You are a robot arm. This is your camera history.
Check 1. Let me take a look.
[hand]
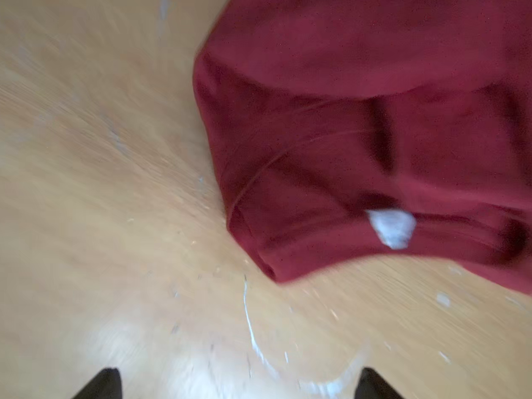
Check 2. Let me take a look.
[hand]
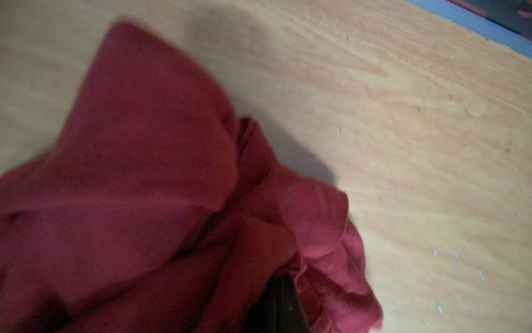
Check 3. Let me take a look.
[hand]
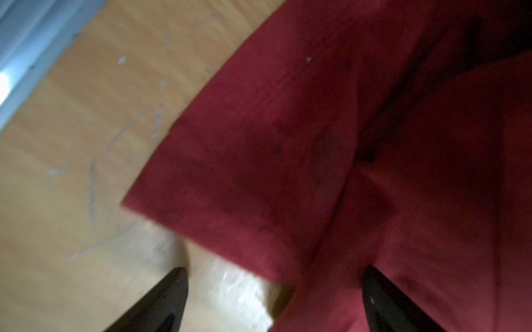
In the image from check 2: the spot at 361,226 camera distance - 16 centimeters
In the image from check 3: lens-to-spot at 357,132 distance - 9 centimeters
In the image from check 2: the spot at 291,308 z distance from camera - 6 centimeters
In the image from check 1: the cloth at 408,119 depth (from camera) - 18 centimeters
